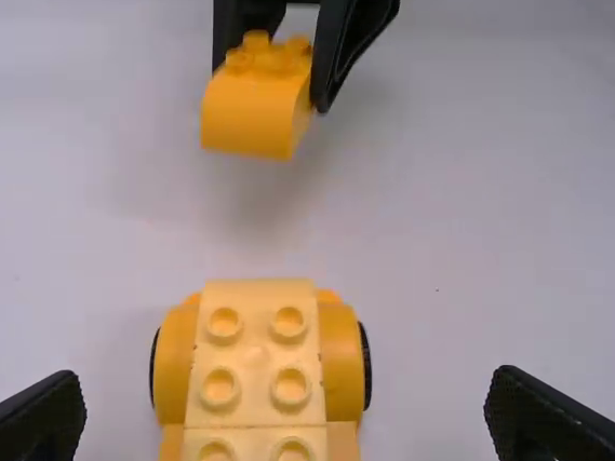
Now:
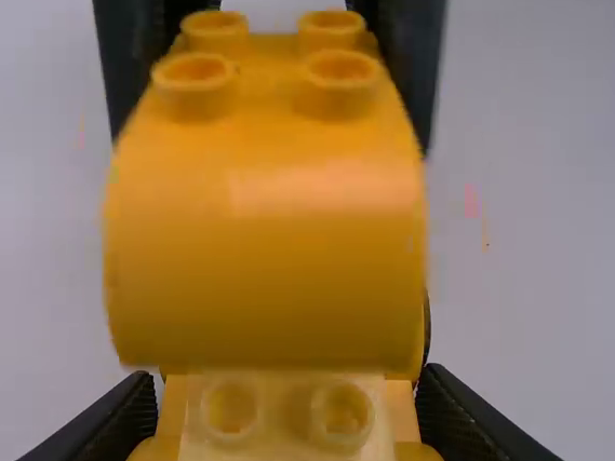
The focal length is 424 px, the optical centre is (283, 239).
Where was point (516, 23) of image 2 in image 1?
[478, 76]
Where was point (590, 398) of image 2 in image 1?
hidden
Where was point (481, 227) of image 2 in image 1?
[434, 280]
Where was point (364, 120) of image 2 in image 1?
moved
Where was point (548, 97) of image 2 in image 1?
[501, 153]
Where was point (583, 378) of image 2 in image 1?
hidden
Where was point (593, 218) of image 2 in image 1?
[530, 272]
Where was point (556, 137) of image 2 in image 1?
[504, 193]
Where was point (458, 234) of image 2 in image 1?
[414, 288]
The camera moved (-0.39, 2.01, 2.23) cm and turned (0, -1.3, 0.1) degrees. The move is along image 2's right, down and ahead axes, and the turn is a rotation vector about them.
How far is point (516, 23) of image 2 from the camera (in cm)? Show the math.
Same point in image 1: (478, 76)
Lens distortion: small
Without the rotation = (478, 76) rotated by (0, 1.3, -0.1) degrees = (489, 74)
Shift in y = 74 − 23 = 51 px
Pixels from centre = 74 − 239 = -165 px
Depth = (focal length × move down − pixels from centre × move ahead) / shift = (424 × 2.01 − (-165) × 2.23) / 51 = (852.24 − (-367.95)) / 51 = 1220.19 / 51 = 23.9 cm
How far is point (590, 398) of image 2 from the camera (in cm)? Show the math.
Same point in image 1: hidden, so can't triangulate
Depth ≈ 10.4 cm
